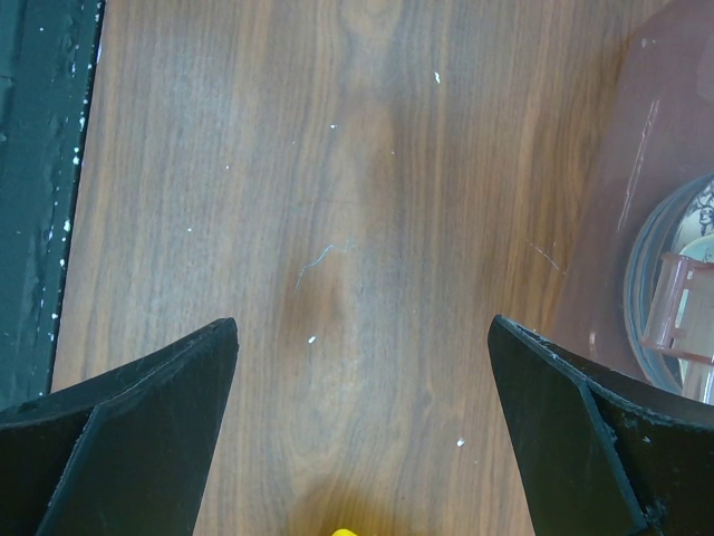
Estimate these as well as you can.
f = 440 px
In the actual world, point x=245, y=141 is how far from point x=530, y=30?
Close to 236 millimeters.

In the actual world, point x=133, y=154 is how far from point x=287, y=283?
Close to 130 millimeters.

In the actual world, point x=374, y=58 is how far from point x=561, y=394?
Close to 287 millimeters.

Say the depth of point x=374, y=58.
I'd say 314 millimeters.

